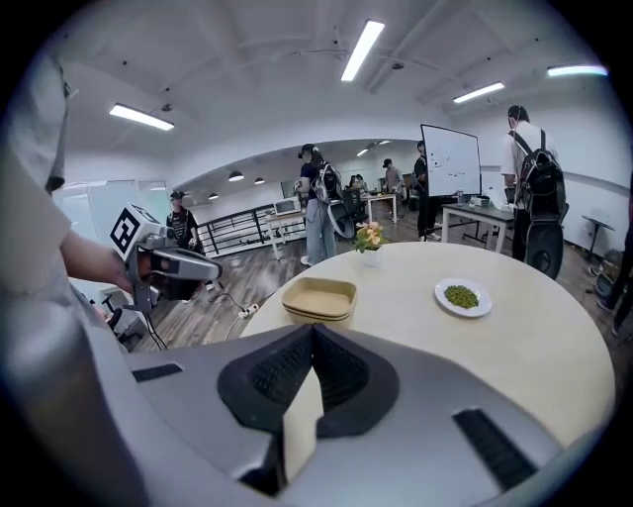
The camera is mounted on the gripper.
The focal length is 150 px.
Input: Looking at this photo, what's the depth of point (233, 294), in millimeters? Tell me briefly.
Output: The camera sees point (233, 294) at a depth of 1838 millimeters.
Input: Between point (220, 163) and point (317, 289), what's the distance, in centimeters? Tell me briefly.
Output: Going straight from point (220, 163) to point (317, 289) covers 403.1 centimeters.
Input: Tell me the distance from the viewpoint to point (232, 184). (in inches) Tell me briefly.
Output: The camera sees point (232, 184) at a depth of 153.8 inches.
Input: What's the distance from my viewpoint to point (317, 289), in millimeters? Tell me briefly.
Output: Relative to the camera, point (317, 289) sits at a depth of 418 millimeters.
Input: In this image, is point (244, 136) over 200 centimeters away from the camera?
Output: yes
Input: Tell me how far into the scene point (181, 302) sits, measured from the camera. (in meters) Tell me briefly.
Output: Point (181, 302) is at a depth of 1.800 meters.
